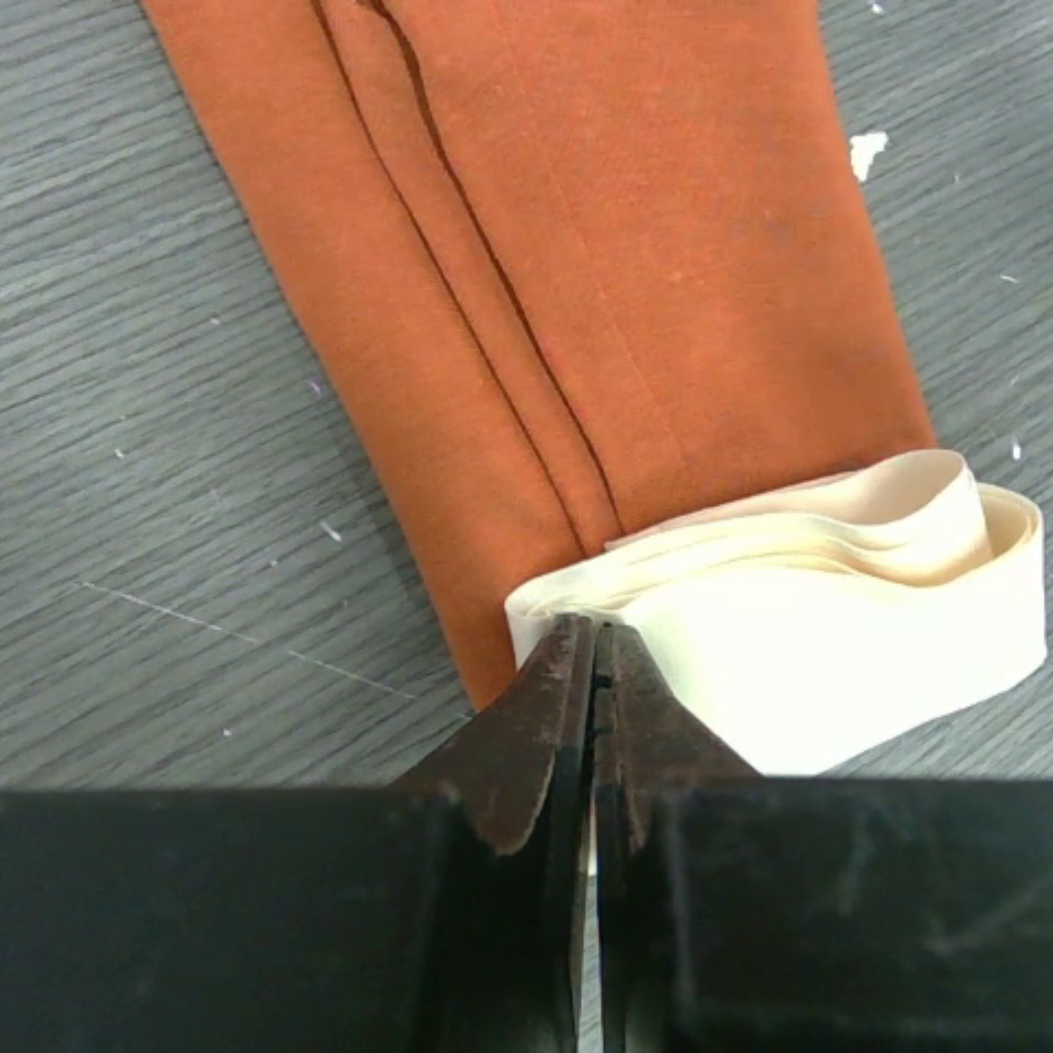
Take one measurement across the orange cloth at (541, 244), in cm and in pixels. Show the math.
Physical span ≈ 9.3 cm
Edges: (319, 350), (834, 105)
Apparent span = √((834 − 319)² + (350 − 105)²) = 570 px
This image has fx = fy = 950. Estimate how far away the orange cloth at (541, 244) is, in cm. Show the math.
Distance = focal length × physical span ÷ apparent span = 950 × 9.3 ÷ 570 = 15.5 cm
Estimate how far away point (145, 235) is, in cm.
13.6
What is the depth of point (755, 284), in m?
0.16
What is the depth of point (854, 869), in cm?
3.3
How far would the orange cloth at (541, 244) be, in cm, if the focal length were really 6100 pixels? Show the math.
Distance = focal length × physical span ÷ apparent span = 6100 × 9.3 ÷ 570 = 99.5 cm
